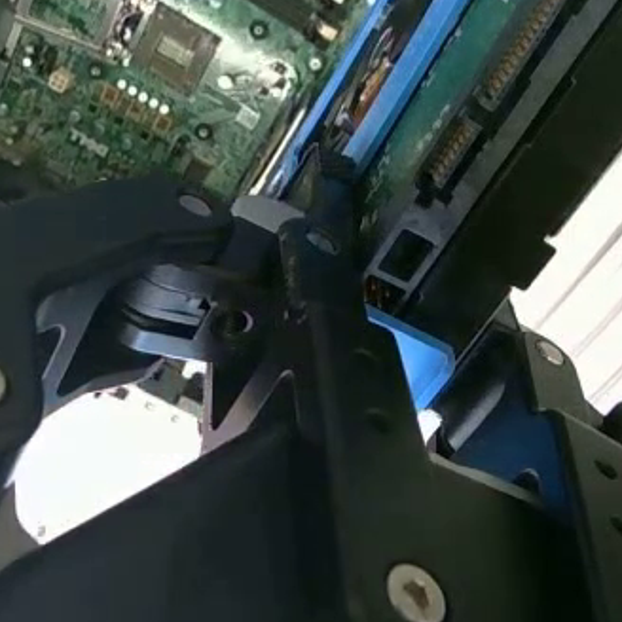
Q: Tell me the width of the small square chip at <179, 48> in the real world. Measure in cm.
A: 4.4 centimeters
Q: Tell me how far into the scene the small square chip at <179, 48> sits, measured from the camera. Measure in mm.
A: 458 millimeters
